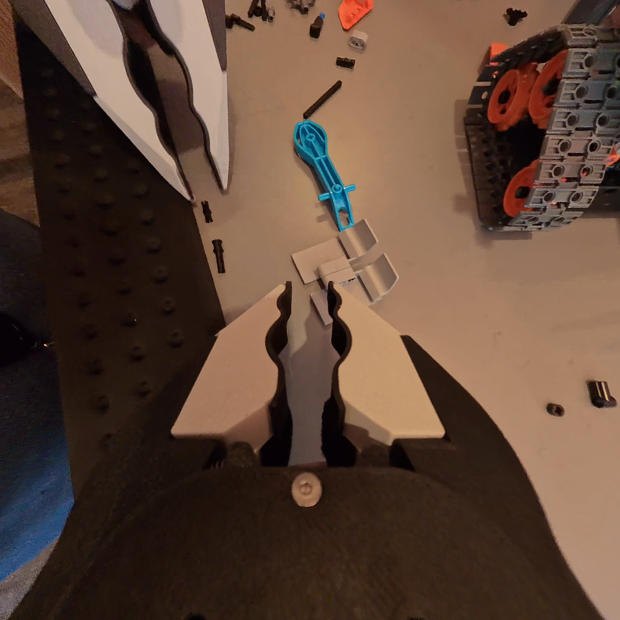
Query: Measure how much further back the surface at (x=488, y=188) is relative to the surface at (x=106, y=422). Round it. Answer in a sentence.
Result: That's about 5 centimeters.
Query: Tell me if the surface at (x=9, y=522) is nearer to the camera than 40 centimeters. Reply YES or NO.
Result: YES
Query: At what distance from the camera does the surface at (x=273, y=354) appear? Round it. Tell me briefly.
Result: Somewhere near 9 centimeters.
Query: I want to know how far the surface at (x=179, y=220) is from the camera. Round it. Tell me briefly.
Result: 18 centimeters from the camera.
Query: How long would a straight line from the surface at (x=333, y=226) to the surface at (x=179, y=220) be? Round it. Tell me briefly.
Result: Approximately 11 centimeters.
